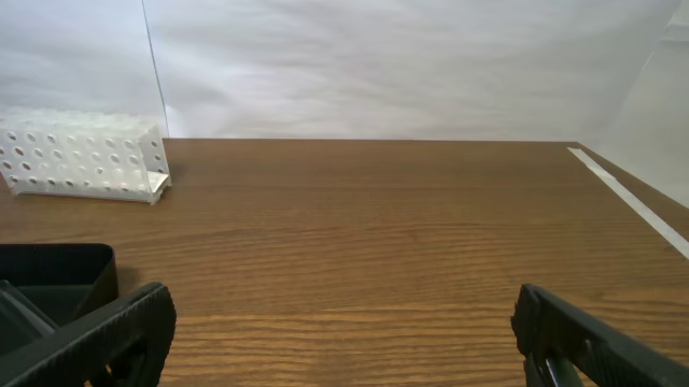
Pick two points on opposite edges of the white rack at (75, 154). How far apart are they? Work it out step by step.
Real span ≈ 10.4 cm
Opposite edges: (82, 196), (88, 113)
Apparent span = √((88 − 82)² + (196 − 113)²) = 83 px
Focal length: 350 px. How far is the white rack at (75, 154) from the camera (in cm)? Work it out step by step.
Depth = focal length × real span ÷ apparent span = 350 × 10.4 ÷ 83 = 43.9 cm
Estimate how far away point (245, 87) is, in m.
0.573
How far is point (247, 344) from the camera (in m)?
0.280
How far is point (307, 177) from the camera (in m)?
0.518
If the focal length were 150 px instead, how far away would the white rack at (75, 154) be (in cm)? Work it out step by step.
Depth = focal length × real span ÷ apparent span = 150 × 10.4 ÷ 83 = 18.8 cm
